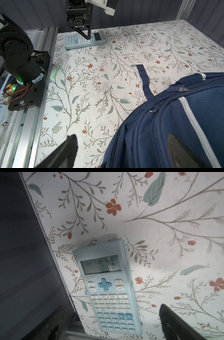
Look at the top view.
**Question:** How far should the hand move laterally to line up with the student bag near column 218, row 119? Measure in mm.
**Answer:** Looks like 136 mm to the right.

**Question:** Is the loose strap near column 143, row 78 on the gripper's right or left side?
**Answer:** Looks like right.

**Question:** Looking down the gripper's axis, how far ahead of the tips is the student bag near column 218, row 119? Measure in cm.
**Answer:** Roughly 4.2 cm.

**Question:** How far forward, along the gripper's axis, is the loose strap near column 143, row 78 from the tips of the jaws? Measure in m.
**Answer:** 0.223 m along the approach axis.

